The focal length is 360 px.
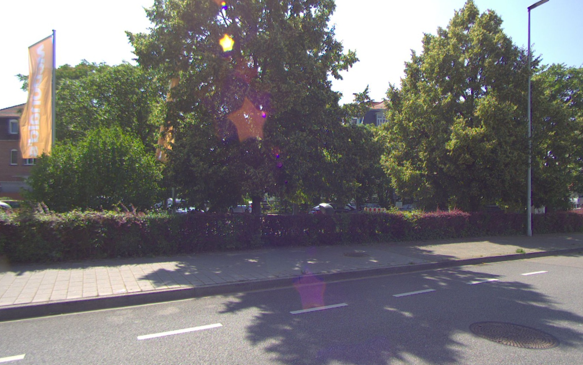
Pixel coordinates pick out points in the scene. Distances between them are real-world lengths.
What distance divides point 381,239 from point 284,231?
3.83 metres

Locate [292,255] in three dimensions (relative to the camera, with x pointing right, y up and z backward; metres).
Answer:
(0.03, -1.71, -8.74)

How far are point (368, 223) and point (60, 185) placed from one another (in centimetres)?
895

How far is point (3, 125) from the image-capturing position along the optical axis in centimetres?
5147

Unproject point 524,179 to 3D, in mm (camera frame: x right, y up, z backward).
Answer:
(10717, 119, -16519)

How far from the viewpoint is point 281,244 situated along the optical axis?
1015cm

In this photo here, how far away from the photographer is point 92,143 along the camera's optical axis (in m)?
9.67

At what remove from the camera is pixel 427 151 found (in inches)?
658

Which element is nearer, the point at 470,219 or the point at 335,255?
the point at 335,255

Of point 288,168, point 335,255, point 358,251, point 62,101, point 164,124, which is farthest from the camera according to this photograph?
point 62,101

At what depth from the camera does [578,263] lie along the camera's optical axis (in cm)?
901

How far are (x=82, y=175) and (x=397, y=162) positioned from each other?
48.1 feet

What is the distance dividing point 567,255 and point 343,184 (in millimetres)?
7203

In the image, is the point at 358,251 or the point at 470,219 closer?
the point at 358,251

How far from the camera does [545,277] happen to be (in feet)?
23.5

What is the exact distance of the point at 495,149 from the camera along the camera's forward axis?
50.0ft

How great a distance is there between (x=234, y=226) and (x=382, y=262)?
386cm

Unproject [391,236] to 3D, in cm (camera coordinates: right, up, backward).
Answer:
(345, -179, -1236)

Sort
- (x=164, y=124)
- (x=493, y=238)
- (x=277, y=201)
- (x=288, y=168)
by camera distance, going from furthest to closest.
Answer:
(x=277, y=201), (x=493, y=238), (x=164, y=124), (x=288, y=168)

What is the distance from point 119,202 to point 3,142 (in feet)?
183

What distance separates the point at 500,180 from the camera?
15124 millimetres

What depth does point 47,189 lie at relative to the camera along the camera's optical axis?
8.89m

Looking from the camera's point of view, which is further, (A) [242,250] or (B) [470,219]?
(B) [470,219]
